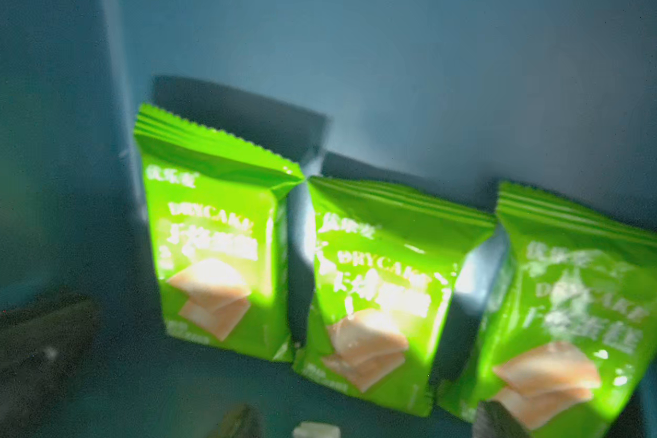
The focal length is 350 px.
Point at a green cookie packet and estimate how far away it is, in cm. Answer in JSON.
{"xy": [395, 237], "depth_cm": 9.4}
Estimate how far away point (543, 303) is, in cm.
9.0
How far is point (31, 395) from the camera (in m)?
0.09
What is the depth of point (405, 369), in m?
0.11
